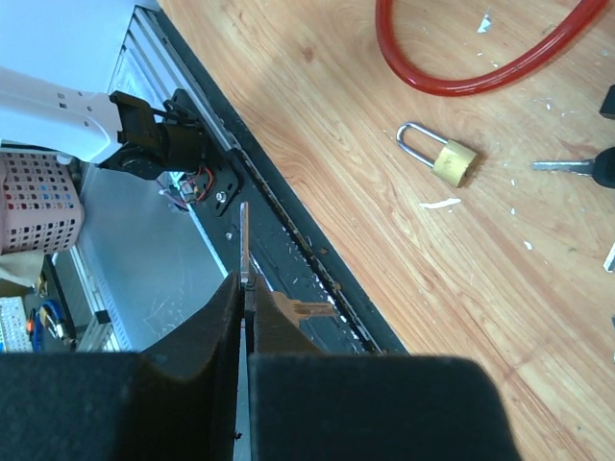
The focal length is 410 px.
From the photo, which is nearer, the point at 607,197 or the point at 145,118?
the point at 607,197

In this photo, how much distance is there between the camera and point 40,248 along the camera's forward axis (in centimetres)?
82.2

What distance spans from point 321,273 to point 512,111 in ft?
0.770

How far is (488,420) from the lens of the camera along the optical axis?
33 mm

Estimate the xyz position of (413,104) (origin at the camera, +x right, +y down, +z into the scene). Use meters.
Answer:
(0.089, -0.107, 0.361)

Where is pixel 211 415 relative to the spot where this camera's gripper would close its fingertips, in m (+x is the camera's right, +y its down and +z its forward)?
(0.008, 0.009, -0.088)

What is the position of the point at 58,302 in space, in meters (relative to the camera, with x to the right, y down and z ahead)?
(-0.697, 0.201, 1.086)

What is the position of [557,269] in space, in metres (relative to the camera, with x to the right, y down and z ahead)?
(0.171, 0.027, 0.302)

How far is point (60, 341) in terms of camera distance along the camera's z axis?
1081 millimetres

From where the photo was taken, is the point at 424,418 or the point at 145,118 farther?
the point at 145,118

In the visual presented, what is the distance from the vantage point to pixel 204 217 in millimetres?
568

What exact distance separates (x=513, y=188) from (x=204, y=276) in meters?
0.407

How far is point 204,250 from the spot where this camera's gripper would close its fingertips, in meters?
0.444

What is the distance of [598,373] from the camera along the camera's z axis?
292 millimetres

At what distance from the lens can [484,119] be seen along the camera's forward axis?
325 millimetres

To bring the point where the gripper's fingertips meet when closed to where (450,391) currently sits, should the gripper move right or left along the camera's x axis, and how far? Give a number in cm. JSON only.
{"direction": "right", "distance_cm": 3.3}

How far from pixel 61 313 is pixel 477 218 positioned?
3.614ft

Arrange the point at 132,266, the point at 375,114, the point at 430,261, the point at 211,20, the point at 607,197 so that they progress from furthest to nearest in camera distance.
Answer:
the point at 132,266
the point at 211,20
the point at 375,114
the point at 430,261
the point at 607,197

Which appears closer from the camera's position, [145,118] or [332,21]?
[332,21]

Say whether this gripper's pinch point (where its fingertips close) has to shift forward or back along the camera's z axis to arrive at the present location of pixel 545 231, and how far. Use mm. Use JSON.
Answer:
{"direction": "forward", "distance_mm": 158}

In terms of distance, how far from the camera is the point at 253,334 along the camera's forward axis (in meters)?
0.088

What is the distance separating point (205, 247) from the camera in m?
0.571

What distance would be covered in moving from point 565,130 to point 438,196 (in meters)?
0.096

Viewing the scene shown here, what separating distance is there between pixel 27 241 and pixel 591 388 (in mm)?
905

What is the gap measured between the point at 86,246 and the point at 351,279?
2.271 ft

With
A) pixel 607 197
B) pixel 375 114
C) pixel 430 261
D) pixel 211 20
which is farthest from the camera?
pixel 211 20

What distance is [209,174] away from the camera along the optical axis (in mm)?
542
